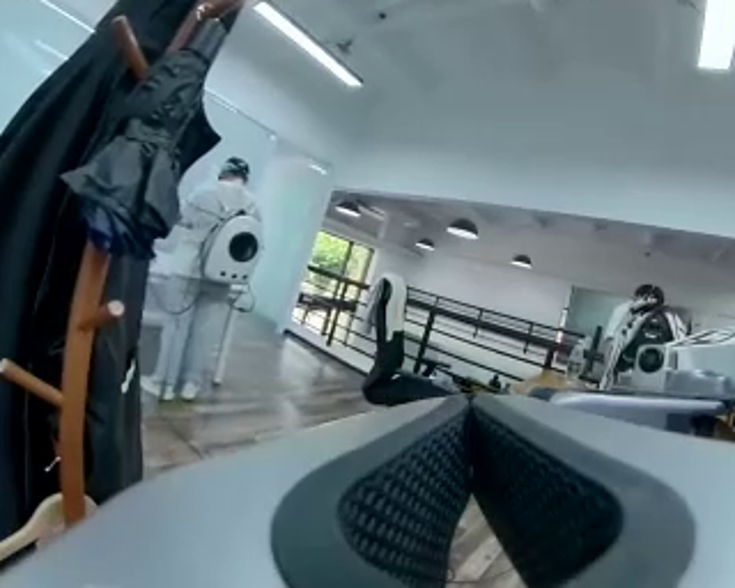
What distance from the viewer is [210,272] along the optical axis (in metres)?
2.16

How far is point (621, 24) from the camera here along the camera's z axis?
1.74m

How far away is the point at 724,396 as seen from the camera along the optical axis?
0.13 meters

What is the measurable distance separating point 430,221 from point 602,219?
2.43 m

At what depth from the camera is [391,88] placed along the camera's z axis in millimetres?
3890

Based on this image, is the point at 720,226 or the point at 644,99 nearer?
the point at 720,226

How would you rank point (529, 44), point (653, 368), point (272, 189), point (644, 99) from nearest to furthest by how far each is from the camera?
1. point (653, 368)
2. point (644, 99)
3. point (529, 44)
4. point (272, 189)

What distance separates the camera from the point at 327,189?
15.109 feet

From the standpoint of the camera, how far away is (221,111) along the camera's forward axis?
3601 mm

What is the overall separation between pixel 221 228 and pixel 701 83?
398.6 cm

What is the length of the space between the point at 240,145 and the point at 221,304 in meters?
2.37

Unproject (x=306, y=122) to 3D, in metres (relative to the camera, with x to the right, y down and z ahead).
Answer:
(-0.854, -2.128, 4.148)

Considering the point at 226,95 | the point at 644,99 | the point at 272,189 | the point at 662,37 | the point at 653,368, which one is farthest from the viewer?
the point at 272,189

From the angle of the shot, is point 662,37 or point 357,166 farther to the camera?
point 357,166

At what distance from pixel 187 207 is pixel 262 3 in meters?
1.77

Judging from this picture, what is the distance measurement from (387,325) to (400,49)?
3.06 m

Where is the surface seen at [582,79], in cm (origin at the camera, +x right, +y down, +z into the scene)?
(200.4, -206.1, 248.0)

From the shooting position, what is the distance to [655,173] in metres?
2.14

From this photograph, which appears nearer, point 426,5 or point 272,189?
point 426,5

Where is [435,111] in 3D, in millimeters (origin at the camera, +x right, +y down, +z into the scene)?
(723, -2133, 3633)

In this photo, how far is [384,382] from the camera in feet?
7.98

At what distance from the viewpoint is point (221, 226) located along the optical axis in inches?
83.91

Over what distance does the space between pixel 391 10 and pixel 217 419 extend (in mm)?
3863
